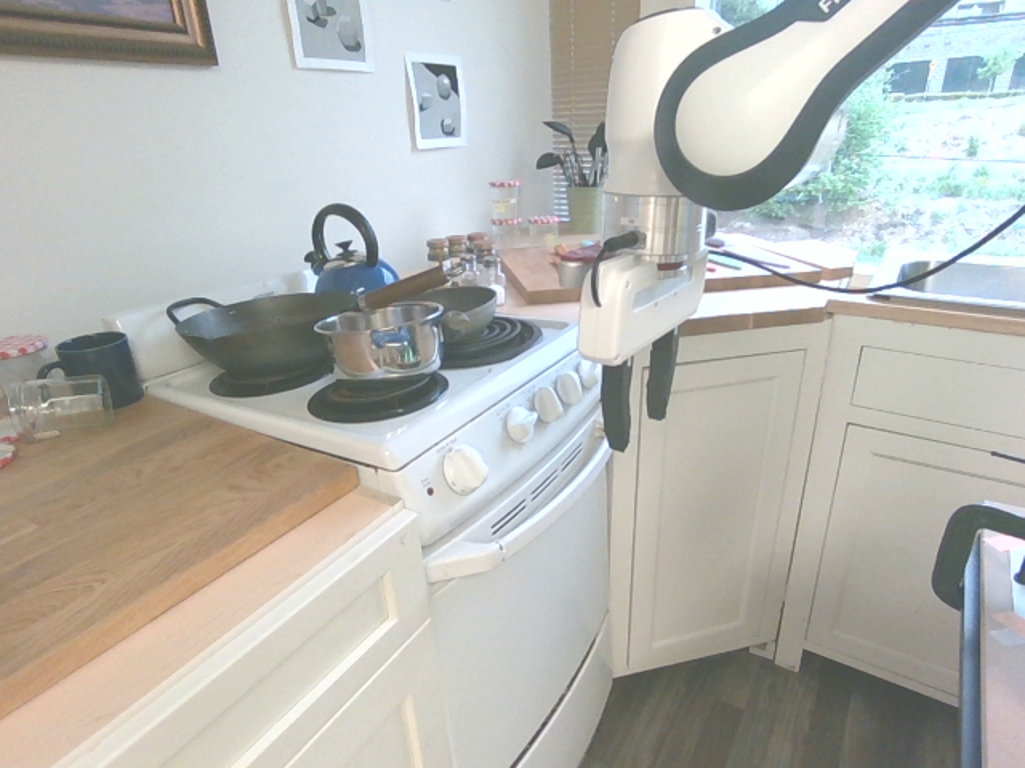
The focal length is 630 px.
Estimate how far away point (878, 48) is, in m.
0.34
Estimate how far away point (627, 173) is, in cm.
49.9
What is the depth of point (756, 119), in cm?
36.1
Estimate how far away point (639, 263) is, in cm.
49.5
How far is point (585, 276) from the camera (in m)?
0.49
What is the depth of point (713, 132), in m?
0.37
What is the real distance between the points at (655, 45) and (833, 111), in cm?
15.9
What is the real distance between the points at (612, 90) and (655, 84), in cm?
3.9
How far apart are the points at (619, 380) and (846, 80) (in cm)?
27.0
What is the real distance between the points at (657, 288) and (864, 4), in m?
0.25
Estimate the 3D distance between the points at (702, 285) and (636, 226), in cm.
15.1
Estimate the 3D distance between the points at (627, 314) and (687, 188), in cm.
11.1
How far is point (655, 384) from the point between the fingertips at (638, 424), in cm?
4.9
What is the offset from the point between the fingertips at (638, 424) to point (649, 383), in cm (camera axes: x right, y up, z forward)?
1.6, 4.1, 2.4
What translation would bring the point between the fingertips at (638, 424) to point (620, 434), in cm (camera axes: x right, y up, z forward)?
-2.5, -0.6, -4.4
